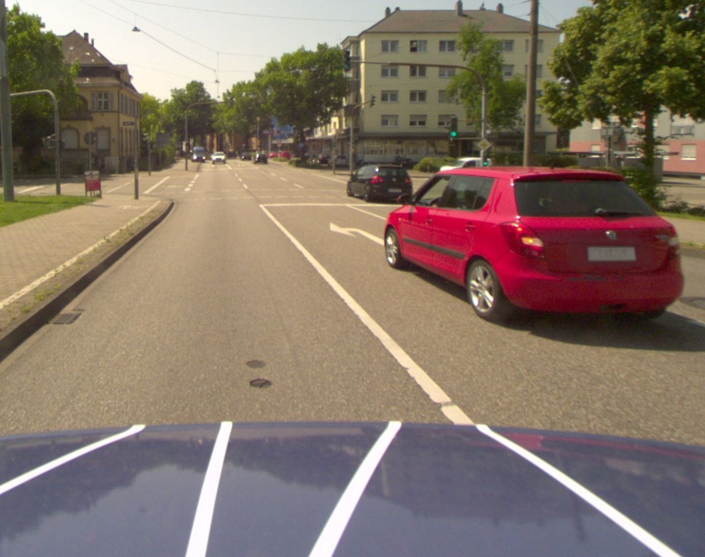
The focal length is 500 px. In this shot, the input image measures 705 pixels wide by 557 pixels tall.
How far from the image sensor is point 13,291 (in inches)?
225

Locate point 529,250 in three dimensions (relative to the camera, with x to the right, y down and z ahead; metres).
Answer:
(1.36, -0.27, 4.56)

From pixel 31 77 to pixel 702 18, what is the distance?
4006cm

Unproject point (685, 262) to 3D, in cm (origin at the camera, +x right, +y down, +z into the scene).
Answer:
(219, -18, 416)

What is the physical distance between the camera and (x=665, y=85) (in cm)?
1968

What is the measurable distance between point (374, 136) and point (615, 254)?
55976mm

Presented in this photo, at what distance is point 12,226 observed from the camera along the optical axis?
419 inches

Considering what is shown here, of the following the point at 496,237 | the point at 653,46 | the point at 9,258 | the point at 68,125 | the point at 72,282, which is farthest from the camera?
the point at 68,125

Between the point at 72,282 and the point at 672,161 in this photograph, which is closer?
the point at 72,282

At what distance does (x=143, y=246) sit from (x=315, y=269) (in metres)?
4.16

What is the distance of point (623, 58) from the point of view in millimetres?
20431

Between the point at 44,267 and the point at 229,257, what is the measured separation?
126 inches

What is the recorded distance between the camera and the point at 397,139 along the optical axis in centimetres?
5842

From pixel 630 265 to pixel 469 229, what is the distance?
5.19ft

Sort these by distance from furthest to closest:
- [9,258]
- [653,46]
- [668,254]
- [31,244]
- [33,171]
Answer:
[33,171] > [653,46] > [31,244] > [9,258] > [668,254]

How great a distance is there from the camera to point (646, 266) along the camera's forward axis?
159 inches

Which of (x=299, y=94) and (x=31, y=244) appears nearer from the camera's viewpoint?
(x=31, y=244)

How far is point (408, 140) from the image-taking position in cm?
5874

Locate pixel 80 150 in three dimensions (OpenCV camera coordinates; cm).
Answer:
(-2662, -1202, 4319)

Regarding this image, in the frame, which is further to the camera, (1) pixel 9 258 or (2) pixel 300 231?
(2) pixel 300 231

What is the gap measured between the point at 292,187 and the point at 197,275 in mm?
21077

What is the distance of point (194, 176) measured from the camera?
36.9 metres

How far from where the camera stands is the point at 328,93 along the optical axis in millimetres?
53812
